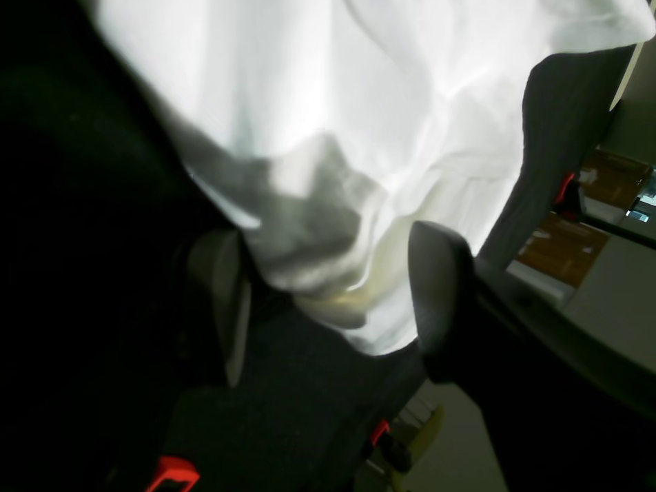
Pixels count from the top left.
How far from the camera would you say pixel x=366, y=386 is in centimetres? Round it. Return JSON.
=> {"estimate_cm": 32}
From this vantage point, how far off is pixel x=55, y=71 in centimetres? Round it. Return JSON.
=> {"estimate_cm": 6}
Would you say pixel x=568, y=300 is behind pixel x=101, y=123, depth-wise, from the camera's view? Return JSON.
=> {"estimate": true}
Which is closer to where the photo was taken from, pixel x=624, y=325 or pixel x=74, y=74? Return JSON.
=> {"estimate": "pixel x=74, y=74"}
